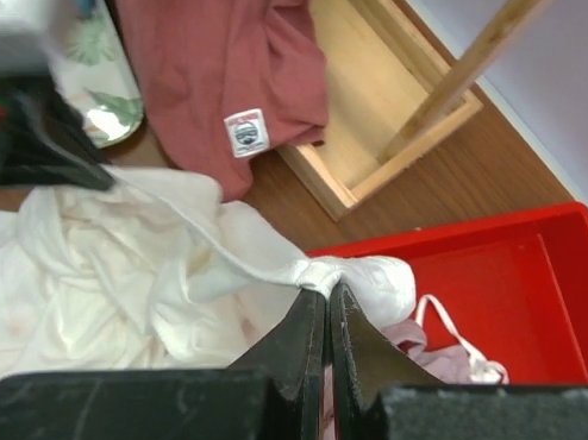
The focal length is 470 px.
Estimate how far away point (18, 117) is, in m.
0.26
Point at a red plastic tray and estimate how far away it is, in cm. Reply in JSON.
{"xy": [526, 286], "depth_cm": 59.3}
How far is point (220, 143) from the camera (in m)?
0.48
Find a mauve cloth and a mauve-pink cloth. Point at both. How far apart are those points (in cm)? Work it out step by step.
Mauve cloth: at (217, 22), depth ≈ 46.0 cm
Mauve-pink cloth: at (446, 364), depth ≈ 49.3 cm
Gap in the image plane ≈ 41.9 cm
Depth gap = 49.3 − 46.0 = 3.3 cm
Total distance = √(gap in the image plane² + depth gap²) = √(41.9² + 3.3²) = 42.0 cm
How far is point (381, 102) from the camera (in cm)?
60.9
